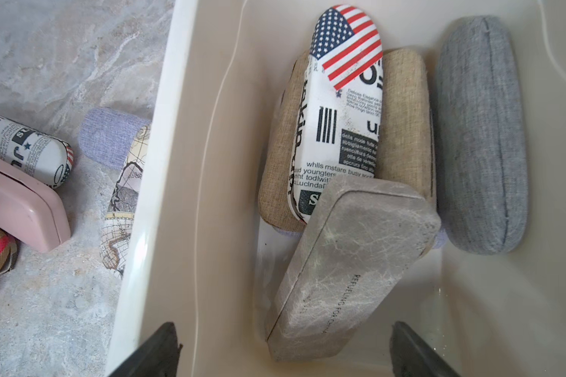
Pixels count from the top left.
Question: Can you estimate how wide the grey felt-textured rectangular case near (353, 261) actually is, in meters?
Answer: Best guess: 0.071 meters.

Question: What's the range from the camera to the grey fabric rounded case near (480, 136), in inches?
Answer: It's about 6.5 inches away.

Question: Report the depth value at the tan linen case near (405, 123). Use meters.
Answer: It's about 0.195 meters away.

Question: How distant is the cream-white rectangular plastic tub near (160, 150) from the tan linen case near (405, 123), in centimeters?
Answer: Just about 17.1 centimeters.

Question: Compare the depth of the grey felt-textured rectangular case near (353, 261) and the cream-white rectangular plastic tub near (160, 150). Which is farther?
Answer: The grey felt-textured rectangular case, by depth.

